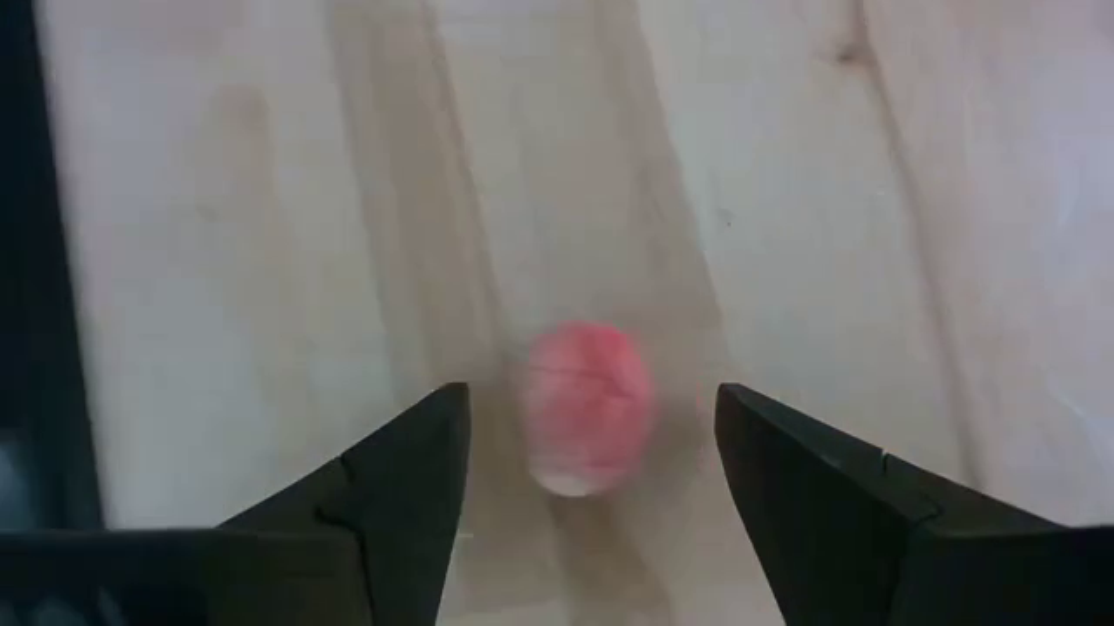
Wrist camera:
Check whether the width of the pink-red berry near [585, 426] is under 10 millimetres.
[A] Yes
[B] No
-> [B]
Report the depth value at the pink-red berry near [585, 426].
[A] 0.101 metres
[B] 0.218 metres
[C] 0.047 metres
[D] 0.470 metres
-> [A]
